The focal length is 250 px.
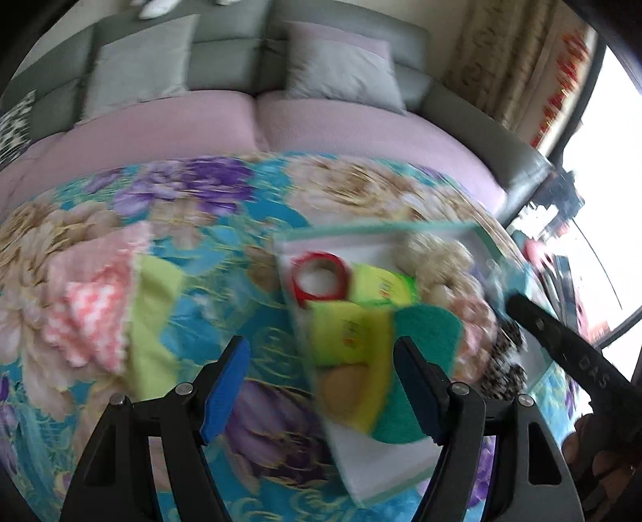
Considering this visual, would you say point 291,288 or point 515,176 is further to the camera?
point 515,176

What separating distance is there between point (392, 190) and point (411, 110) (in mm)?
850

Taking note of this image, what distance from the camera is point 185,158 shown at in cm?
32.1

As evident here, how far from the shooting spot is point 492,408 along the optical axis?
0.063 m

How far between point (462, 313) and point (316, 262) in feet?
0.461

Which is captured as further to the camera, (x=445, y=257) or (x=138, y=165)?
(x=138, y=165)

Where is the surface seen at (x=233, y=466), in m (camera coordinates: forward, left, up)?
(0.130, 0.062, -0.136)

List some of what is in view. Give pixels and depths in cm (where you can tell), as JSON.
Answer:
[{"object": "lime cloth", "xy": [152, 321], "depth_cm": 17.2}, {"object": "pink-and-white cloth", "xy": [92, 313]}, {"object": "sponge", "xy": [431, 331], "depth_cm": 15.2}]

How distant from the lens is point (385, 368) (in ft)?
0.487

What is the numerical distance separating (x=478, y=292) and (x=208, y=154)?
16.85 inches

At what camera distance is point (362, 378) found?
17.1 centimetres

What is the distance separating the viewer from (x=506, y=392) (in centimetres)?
16.9

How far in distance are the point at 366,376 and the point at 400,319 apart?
5.2cm

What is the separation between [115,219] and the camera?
0.222 m

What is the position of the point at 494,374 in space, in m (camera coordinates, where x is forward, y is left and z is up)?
(0.178, -0.166, -0.093)

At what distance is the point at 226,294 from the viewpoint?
206mm

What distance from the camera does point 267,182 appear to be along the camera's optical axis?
30.7 cm

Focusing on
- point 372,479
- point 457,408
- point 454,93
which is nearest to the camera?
point 457,408
